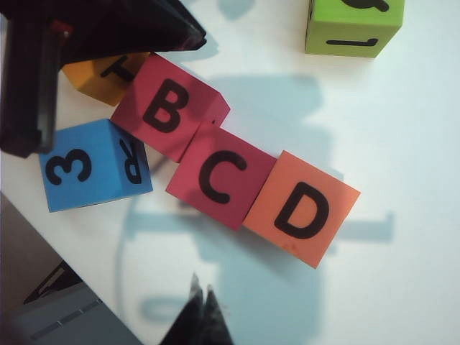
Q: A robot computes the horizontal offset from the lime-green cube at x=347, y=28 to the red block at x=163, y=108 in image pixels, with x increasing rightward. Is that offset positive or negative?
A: Negative.
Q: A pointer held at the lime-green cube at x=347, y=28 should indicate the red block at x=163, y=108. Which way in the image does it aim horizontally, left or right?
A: Left.
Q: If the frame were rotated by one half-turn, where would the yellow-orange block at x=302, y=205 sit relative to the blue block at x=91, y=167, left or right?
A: Left.
